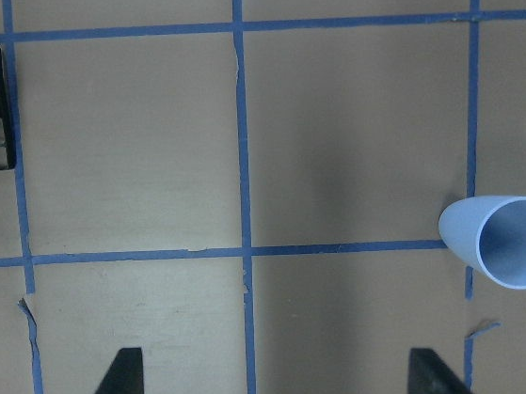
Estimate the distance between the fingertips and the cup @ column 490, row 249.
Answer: roughly 0.384 m
